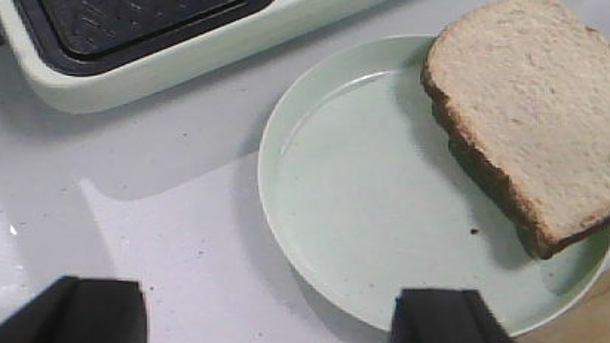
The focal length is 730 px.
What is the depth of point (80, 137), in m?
0.414
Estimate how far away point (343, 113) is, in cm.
41.8
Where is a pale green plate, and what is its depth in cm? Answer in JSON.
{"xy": [376, 213], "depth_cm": 38.5}
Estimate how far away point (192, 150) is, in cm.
41.0
